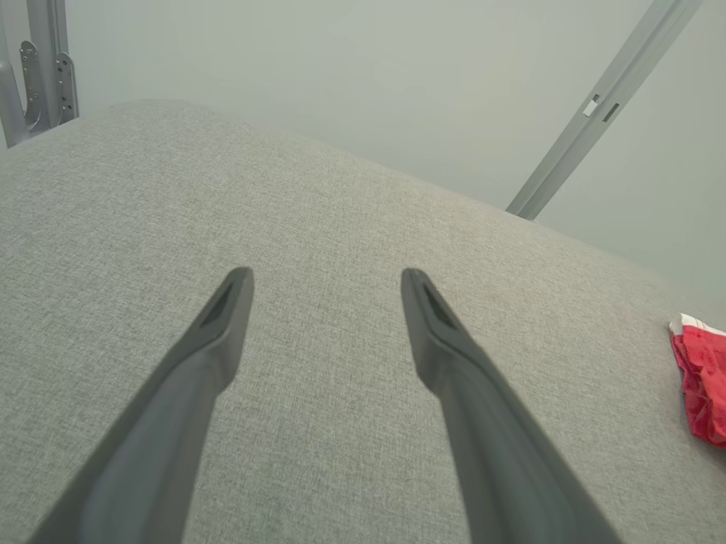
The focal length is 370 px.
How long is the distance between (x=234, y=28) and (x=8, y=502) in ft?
2.399

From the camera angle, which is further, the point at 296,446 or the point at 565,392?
the point at 565,392

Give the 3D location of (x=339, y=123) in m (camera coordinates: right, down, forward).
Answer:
(-0.047, -0.295, 0.719)

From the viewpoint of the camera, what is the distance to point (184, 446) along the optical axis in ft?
0.204

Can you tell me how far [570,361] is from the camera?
282mm

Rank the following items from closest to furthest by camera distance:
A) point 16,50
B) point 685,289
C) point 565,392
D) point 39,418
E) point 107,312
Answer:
point 39,418, point 107,312, point 565,392, point 685,289, point 16,50

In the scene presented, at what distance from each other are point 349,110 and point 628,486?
668 millimetres

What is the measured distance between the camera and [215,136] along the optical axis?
356mm

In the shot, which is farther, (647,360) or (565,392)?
(647,360)

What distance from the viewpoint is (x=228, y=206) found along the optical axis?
0.273 m

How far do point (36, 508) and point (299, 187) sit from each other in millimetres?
272

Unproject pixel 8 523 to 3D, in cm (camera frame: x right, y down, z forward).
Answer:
(-12.9, 9.3, 11.5)

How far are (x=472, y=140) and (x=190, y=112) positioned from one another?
1.741ft

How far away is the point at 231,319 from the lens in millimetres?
82

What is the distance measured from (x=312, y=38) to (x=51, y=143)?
498 millimetres

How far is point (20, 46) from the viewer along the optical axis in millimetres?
577

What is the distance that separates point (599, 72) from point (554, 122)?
9.8cm

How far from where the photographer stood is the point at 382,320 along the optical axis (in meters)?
0.243

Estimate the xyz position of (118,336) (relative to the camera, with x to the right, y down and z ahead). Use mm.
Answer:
(-124, 33, 173)

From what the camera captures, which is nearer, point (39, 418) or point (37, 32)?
point (39, 418)

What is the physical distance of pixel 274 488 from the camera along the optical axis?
0.158 m

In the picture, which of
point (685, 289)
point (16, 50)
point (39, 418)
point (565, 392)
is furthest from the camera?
point (16, 50)

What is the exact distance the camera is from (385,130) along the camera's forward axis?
0.724 metres
